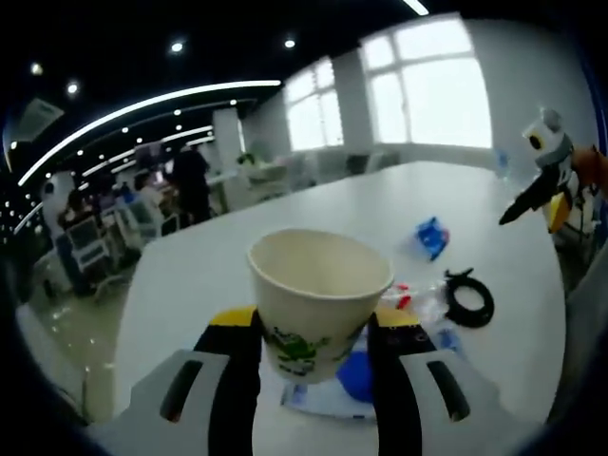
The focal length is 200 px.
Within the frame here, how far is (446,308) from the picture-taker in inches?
9.15

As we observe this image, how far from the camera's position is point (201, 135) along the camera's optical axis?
4.911m

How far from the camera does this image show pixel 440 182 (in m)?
0.951

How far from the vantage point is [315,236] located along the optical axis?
0.407 feet

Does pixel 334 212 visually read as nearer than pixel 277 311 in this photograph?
No

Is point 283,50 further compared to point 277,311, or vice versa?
point 283,50

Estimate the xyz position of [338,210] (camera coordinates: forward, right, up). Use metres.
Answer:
(0.732, 0.095, 0.045)

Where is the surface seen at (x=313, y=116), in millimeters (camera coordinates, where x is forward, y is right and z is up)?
(3554, 29, 2072)

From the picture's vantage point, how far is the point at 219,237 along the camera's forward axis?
65.3 cm

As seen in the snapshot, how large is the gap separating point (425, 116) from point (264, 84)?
325.6 cm

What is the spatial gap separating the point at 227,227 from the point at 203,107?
498.0 cm

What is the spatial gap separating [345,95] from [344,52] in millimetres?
790

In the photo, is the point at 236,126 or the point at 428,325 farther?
the point at 236,126

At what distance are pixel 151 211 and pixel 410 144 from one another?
325.7 cm

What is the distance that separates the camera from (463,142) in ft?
5.583

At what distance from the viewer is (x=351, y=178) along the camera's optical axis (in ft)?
4.238

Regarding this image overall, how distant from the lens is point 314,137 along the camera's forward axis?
12.268 ft

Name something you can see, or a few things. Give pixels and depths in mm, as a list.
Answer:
- paper cup (319,300): 67 mm
